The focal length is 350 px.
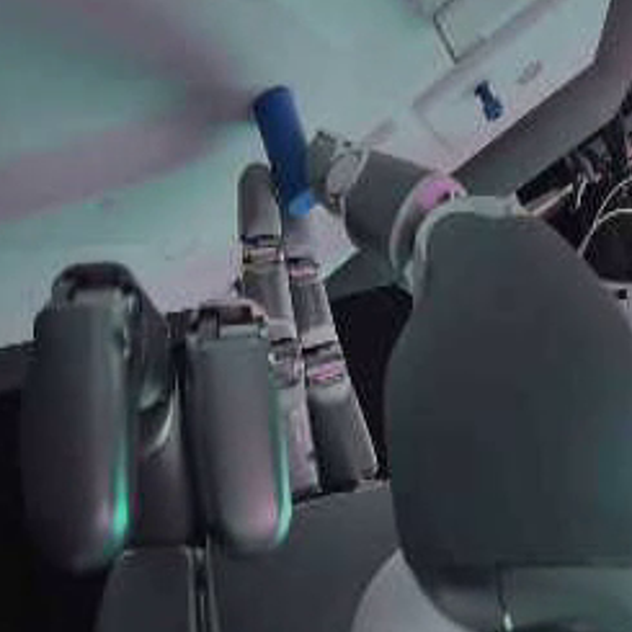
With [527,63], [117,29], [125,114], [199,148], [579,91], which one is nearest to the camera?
[117,29]

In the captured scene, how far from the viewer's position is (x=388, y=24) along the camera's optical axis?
0.408 ft

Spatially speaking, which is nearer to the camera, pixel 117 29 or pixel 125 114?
pixel 117 29

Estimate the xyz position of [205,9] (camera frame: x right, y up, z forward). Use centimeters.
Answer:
(-3.8, 7.4, 8.9)

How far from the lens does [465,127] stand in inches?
9.34

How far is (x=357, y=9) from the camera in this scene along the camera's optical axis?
0.366 ft

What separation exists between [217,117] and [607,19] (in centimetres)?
30.0

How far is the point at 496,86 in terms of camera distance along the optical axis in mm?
194

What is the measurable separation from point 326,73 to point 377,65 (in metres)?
0.028

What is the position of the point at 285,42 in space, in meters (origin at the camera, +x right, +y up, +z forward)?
(-0.014, 0.081, 0.114)

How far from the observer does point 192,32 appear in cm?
9.3

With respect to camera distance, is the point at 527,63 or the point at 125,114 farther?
the point at 527,63

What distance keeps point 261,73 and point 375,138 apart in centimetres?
10.0

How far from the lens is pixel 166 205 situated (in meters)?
0.162

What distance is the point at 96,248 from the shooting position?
15.9cm

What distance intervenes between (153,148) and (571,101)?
0.432 metres

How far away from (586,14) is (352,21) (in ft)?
0.641

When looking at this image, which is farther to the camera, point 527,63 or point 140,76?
point 527,63

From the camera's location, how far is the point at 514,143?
339mm

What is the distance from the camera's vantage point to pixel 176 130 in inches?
4.94

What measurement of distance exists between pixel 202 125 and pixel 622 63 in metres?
0.464

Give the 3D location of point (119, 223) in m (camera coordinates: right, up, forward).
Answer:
(-0.096, 0.034, 0.153)

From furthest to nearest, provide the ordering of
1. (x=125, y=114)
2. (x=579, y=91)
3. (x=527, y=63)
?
1. (x=579, y=91)
2. (x=527, y=63)
3. (x=125, y=114)
